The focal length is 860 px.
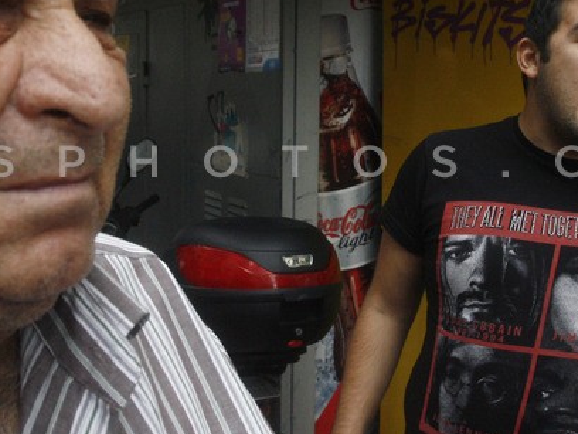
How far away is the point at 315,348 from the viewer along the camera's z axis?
152 inches

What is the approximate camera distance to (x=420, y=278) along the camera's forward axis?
2.47 metres

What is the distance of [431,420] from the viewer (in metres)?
2.25

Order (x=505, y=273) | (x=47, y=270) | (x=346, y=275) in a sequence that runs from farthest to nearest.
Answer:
(x=346, y=275) > (x=505, y=273) > (x=47, y=270)

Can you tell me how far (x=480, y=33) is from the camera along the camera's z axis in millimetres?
3506

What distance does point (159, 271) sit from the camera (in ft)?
4.87

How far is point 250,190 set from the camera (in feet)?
13.0

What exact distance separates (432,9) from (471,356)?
1955 mm

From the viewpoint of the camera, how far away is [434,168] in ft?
7.72

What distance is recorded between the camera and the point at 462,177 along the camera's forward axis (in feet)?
7.46

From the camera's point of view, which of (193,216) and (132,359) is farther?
(193,216)

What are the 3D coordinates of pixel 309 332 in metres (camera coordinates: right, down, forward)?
(0.06, 0.34, 2.56)

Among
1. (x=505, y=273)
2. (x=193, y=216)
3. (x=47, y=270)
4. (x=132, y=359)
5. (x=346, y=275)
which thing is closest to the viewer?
(x=47, y=270)

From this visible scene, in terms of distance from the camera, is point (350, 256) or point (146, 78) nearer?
point (350, 256)

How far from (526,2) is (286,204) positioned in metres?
1.28

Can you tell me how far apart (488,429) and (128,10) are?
12.9ft

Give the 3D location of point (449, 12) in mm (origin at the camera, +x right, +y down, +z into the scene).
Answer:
(685, -873, 3599)

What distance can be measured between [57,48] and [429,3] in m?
2.92

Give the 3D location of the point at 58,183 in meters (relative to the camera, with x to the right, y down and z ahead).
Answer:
(-0.27, -0.04, 0.99)

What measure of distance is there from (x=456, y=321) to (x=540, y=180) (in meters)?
0.42

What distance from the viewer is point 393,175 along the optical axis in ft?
12.8

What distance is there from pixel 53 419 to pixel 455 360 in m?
1.29

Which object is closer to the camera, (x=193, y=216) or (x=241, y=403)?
(x=241, y=403)
